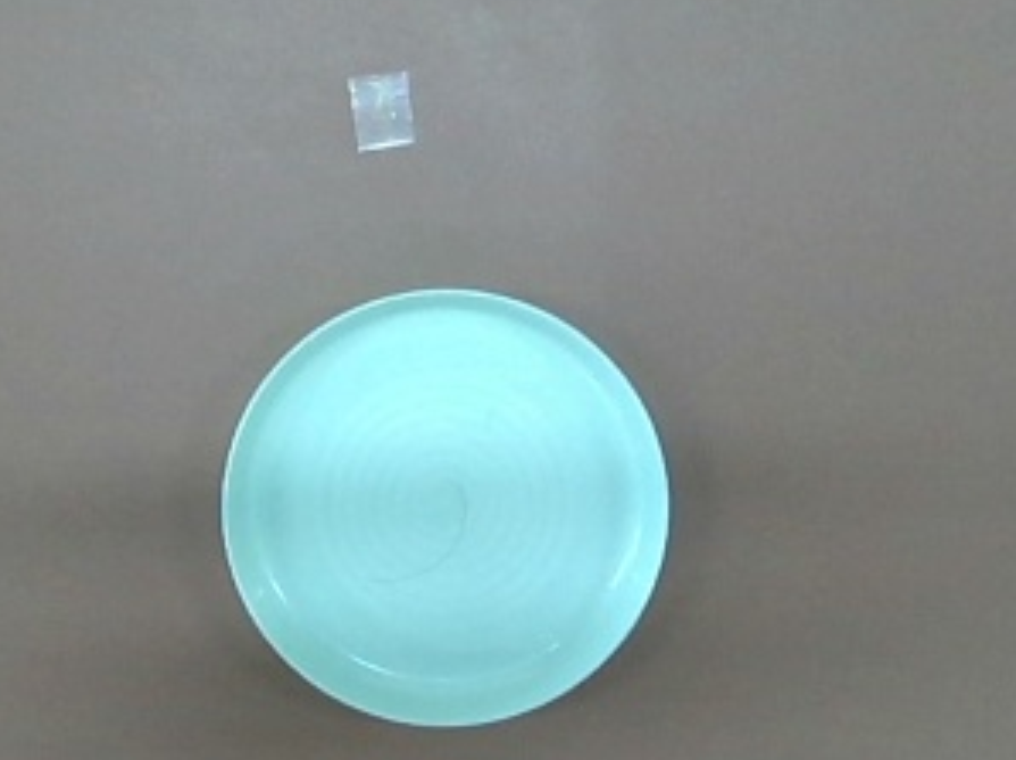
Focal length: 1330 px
The green plate width (m)? Roughly is fine. Reply in plain English.
Answer: To fit around the green plate, the fingers should spread 0.18 m.
Say the depth of the green plate. Give it in m. Roughly is fine. Reply in plain English.
Answer: The green plate appears at a camera distance of 0.56 m.
